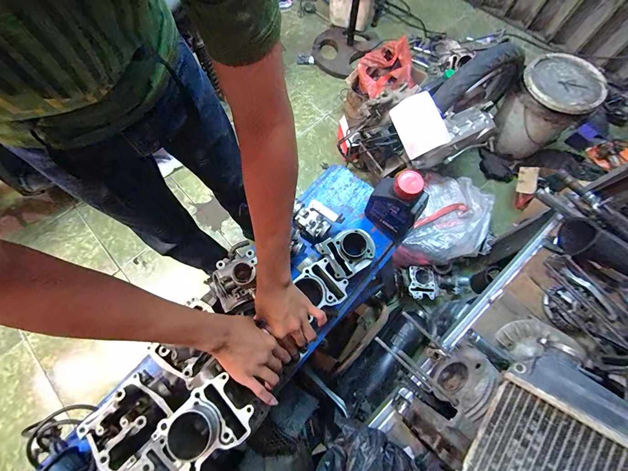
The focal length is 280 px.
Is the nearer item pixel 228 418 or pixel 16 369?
pixel 228 418

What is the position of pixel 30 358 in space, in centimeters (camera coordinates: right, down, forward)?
(-102.9, 44.6, 101.9)

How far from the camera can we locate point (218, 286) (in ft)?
1.945

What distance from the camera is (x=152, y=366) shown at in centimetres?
60.0

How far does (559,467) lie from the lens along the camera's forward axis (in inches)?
12.27

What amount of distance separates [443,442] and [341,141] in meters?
0.987

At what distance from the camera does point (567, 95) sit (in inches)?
40.21

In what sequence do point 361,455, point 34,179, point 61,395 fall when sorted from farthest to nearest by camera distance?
point 34,179 → point 61,395 → point 361,455

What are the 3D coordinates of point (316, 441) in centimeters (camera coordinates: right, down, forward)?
(0.6, 62.6, 85.2)

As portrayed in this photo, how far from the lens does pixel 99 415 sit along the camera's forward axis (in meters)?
0.496

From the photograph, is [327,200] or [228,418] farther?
[327,200]

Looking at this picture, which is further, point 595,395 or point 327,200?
point 327,200

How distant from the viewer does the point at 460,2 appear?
68.30 inches

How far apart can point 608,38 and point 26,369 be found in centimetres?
286.6

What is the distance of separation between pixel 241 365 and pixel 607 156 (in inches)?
67.12

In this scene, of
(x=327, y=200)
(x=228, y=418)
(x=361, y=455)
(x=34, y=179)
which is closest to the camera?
(x=228, y=418)

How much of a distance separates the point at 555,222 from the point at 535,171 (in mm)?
582

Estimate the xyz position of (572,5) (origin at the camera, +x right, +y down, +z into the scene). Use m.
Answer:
(1.387, -1.233, 1.506)

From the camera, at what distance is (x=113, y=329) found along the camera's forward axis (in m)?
0.329

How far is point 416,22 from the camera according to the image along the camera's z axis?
5.519ft

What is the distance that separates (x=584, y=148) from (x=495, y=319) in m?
1.253

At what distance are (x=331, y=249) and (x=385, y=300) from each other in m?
0.530

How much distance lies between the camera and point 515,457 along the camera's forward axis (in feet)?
1.081
